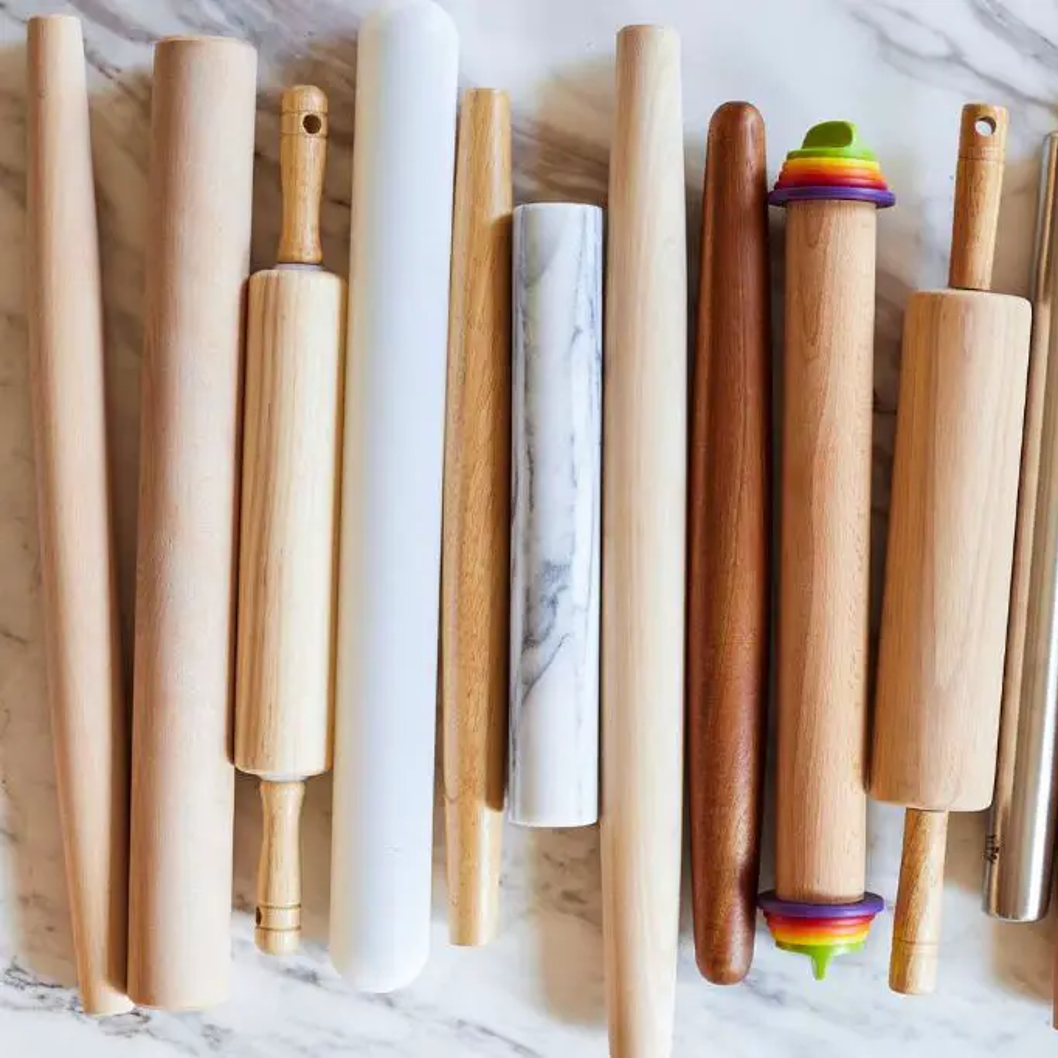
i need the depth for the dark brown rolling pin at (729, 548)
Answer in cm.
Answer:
Around 108.9 cm.
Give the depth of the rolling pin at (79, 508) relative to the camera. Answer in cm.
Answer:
Around 109.2 cm.
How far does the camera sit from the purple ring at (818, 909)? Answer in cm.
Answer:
Around 108.2 cm.
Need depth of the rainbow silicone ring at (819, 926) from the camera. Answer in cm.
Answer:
Around 108.2 cm.
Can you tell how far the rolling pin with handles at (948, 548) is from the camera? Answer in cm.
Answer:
Around 106.6 cm.
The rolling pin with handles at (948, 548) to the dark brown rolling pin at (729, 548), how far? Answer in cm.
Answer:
Around 11.1 cm.
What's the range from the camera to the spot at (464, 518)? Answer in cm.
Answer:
Around 109.3 cm.
